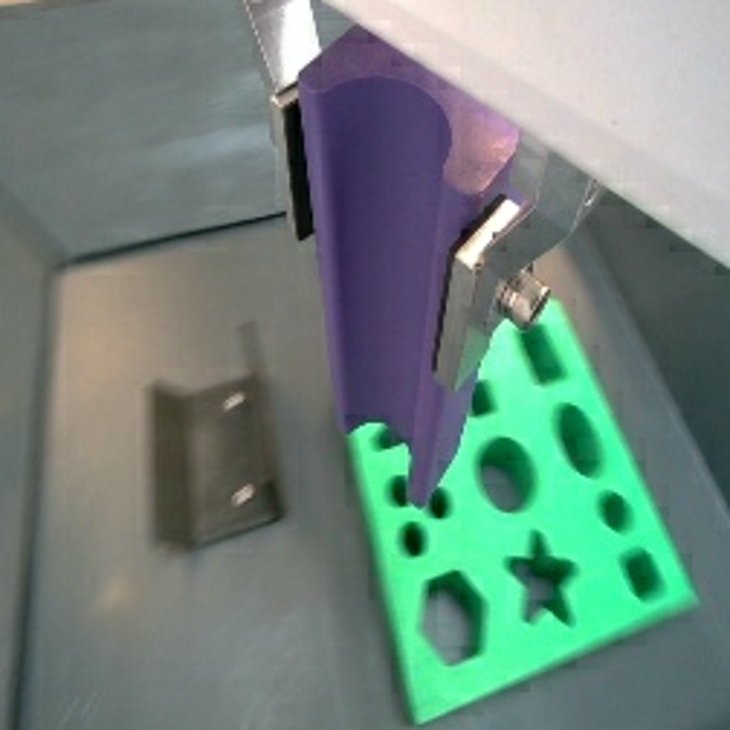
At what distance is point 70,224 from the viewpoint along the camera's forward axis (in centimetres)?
52.0

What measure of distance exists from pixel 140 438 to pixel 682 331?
55.2cm

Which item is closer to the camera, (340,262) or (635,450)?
(340,262)

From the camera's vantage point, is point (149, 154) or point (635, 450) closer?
point (635, 450)

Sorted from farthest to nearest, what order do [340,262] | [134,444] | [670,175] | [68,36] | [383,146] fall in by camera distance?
[68,36]
[134,444]
[340,262]
[383,146]
[670,175]

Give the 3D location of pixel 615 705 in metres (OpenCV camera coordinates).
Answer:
(0.202, 0.206, 0.363)

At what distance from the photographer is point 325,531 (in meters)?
0.414

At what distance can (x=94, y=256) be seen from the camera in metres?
0.534

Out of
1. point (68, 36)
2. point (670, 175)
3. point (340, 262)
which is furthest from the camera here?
point (68, 36)

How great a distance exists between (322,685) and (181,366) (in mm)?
277

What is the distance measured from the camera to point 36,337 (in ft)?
1.558

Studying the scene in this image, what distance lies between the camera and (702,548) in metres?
0.414

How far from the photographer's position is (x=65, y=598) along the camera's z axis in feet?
1.264

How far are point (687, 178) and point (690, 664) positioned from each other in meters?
0.440

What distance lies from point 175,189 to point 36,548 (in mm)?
321

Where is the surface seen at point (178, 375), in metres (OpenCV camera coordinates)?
(-0.197, 0.008, 0.474)

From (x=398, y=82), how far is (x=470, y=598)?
32.6cm

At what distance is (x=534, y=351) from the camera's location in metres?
0.474

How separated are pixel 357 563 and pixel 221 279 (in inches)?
11.41

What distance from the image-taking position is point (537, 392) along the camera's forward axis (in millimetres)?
419

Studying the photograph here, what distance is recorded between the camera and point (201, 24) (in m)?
0.526

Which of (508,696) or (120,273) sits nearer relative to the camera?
(508,696)

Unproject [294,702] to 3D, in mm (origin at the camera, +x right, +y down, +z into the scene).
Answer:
(-57, 204, 360)
